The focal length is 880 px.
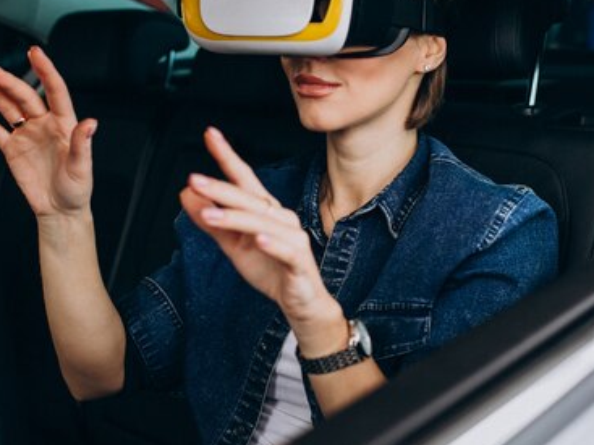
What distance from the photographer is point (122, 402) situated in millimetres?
2116

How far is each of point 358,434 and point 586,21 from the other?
2.84 metres

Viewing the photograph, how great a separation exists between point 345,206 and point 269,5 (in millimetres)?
470

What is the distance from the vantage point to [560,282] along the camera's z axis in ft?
3.51

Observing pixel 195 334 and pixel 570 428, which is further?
pixel 195 334

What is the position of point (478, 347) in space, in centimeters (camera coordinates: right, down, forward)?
(18, 13, 89)

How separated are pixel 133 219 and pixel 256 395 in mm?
1083

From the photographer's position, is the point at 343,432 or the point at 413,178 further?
the point at 413,178

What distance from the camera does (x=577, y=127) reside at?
1697 millimetres

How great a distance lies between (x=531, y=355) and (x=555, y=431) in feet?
0.26

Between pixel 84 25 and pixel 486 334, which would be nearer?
pixel 486 334

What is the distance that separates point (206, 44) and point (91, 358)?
57cm

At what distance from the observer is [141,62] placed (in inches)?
108

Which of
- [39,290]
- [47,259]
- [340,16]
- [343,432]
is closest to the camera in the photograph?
[343,432]

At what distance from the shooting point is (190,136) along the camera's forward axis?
240 cm

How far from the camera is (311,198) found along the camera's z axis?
1597 mm

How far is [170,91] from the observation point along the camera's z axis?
2775 mm

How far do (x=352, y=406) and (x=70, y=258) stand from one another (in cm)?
76

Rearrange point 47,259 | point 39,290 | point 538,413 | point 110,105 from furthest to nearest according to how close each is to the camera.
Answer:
point 110,105, point 39,290, point 47,259, point 538,413

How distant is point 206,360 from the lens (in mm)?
1574

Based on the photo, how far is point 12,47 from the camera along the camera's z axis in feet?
10.3

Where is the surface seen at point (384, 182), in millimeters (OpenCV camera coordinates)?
(155, -72, 1554)

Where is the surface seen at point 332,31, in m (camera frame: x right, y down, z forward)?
(0.05, -0.25, 1.16)
